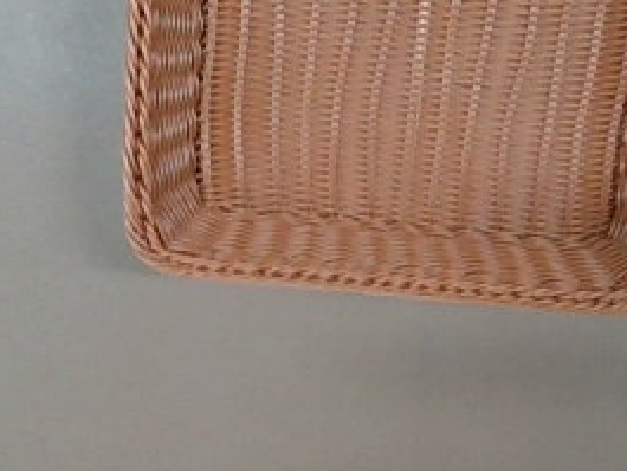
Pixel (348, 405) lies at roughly 0.631 m from the camera.
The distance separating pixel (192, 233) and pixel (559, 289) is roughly 0.231 m.
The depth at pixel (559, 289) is 0.563 m.
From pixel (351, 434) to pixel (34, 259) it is 0.247 m.
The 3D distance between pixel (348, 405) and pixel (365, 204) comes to 0.140 m.
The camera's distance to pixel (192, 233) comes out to 0.582 m.
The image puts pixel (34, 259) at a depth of 0.615 m.
